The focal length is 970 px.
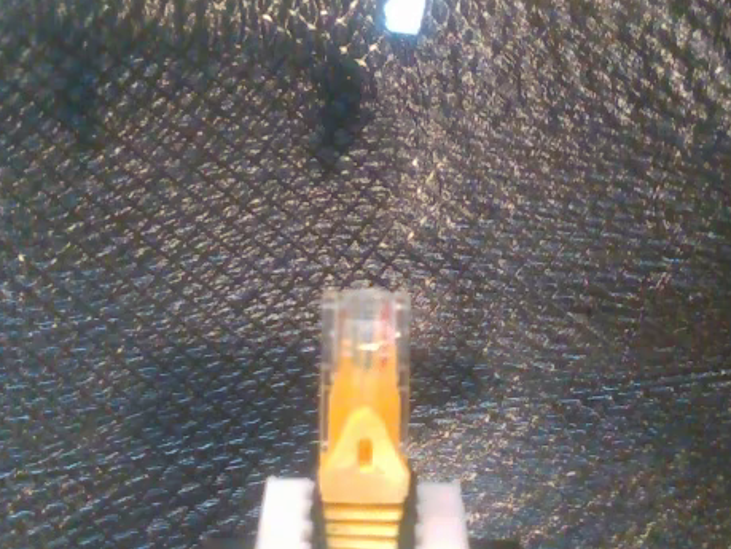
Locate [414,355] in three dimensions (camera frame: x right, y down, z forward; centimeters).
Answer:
(2.0, 3.3, 38.9)

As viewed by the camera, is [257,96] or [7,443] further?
[257,96]

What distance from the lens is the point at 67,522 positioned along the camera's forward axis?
0.37 meters

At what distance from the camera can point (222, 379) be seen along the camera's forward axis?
0.38 meters

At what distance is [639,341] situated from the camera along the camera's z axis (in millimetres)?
397

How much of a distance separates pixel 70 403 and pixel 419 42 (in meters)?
0.21

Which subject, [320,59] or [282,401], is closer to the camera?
[282,401]

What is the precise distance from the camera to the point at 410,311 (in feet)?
1.29

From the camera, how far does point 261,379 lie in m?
0.39

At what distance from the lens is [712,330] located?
0.40m

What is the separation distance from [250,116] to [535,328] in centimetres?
14.8

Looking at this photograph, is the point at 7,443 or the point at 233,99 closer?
the point at 7,443

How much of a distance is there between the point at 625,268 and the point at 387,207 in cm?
10.2

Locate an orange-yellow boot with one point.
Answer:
(363,463)

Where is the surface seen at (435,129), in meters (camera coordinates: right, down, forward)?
(0.030, -0.062, 0.413)

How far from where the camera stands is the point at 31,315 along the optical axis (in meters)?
0.39

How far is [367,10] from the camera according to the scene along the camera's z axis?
42.3 centimetres

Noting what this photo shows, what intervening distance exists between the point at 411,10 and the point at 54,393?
219 mm
